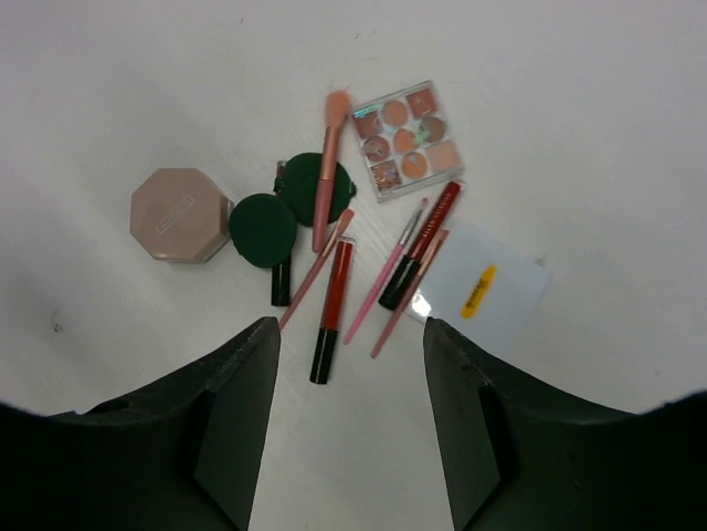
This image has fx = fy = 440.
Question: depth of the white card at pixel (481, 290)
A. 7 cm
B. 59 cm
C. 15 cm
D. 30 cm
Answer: D

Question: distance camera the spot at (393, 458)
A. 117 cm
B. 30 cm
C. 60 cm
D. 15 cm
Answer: B

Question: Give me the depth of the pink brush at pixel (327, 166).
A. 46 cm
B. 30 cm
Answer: B

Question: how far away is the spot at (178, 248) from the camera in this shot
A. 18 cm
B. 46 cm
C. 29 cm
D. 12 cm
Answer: C

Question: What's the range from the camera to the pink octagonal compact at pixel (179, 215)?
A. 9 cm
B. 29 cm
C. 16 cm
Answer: B

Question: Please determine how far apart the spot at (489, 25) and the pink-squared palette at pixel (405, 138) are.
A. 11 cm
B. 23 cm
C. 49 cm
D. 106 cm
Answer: A

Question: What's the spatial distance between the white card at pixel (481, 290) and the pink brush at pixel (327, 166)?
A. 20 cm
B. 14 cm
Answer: B

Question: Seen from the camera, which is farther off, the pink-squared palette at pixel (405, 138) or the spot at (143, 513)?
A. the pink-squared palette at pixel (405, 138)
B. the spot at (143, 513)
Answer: A

